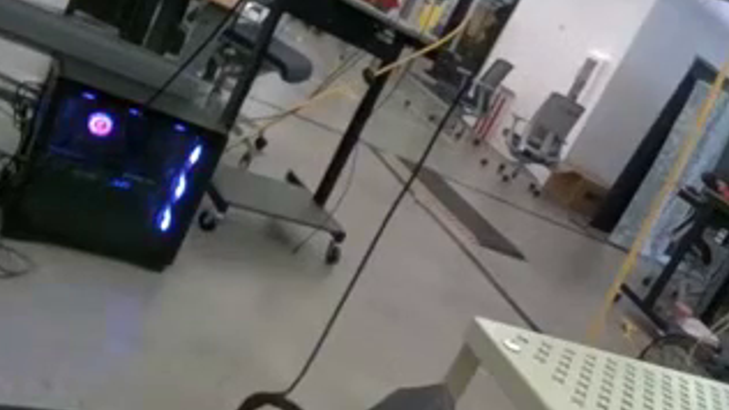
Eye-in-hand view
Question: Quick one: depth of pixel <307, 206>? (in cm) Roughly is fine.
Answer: About 313 cm

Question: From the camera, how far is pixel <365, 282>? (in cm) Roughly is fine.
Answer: About 305 cm

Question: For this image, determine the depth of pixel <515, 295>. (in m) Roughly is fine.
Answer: About 3.64 m

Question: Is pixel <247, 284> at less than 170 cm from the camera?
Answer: No

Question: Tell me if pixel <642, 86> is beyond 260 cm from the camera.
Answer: Yes

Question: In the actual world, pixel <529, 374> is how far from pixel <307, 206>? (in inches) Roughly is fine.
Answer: About 112 in

